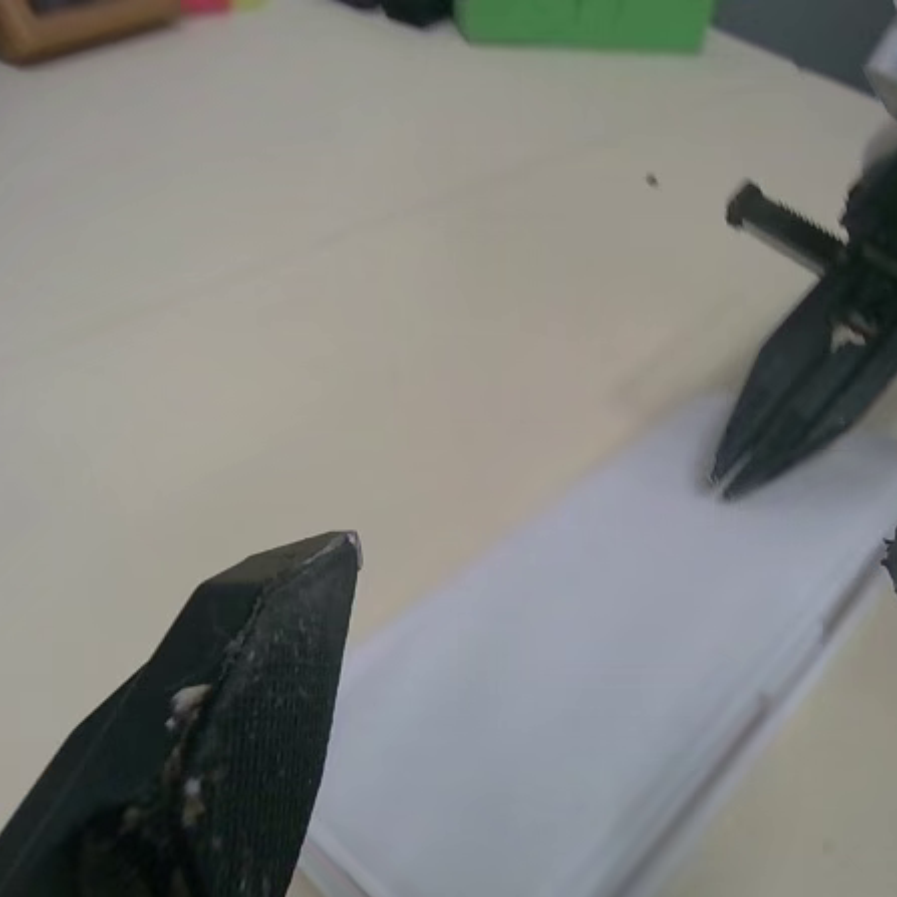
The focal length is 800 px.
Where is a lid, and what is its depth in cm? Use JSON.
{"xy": [554, 791], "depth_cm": 19.4}
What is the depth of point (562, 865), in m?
0.183
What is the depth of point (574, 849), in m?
0.186
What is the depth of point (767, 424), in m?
0.245
